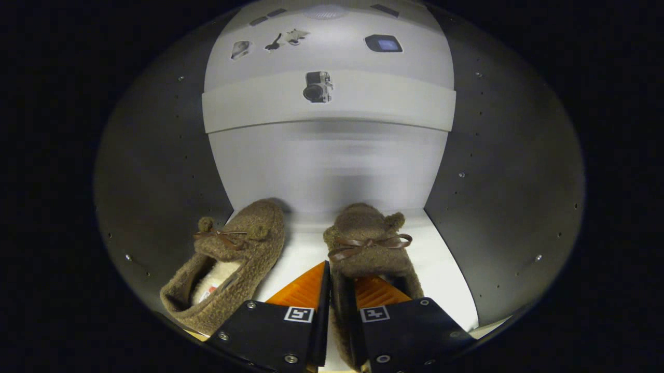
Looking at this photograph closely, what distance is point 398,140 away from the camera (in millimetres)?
199

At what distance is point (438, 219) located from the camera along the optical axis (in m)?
0.23

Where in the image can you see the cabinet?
(155, 171)

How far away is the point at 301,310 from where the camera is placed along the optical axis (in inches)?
2.51

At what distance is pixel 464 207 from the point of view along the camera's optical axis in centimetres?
17.2

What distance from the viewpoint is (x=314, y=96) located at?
16.5 centimetres

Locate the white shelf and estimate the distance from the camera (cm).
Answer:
(441, 269), 16.8 cm

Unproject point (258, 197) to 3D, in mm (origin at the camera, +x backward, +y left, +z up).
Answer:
(-246, 122, -7)

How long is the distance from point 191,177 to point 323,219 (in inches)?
8.13

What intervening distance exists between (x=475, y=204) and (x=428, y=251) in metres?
0.10

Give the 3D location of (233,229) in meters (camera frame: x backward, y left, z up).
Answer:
(-0.150, 0.108, -0.043)

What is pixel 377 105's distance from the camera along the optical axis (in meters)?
0.17

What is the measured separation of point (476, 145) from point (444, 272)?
183 mm

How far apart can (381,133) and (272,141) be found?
13.7 centimetres

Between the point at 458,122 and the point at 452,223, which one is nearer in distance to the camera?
the point at 458,122

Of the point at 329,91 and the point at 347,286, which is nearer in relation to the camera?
the point at 347,286

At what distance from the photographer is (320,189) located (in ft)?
0.79

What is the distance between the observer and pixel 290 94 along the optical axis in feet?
0.53
